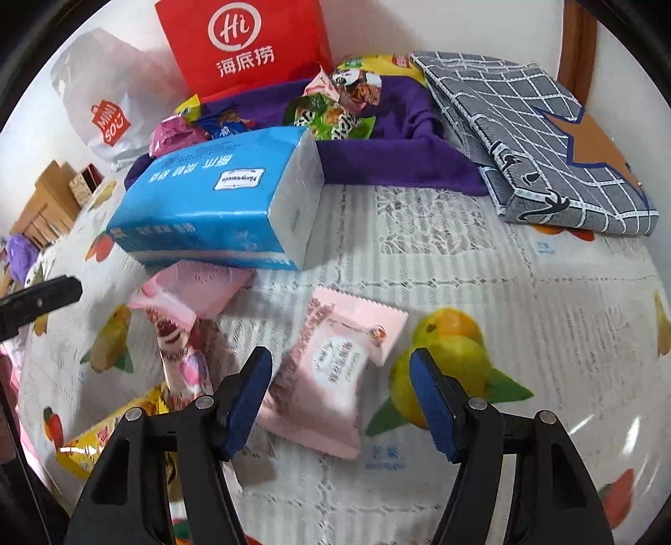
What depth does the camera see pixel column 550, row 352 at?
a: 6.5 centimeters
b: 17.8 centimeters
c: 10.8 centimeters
c: 10.8 centimeters
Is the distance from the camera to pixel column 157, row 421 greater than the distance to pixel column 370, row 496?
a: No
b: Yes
a: No
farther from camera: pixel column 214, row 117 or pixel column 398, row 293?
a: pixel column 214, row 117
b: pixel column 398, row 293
a: pixel column 214, row 117
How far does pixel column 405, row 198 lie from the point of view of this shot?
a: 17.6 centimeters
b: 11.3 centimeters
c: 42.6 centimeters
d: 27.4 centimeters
a: 17.6 centimeters
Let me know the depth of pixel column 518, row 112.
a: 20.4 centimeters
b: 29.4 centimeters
a: 20.4 centimeters
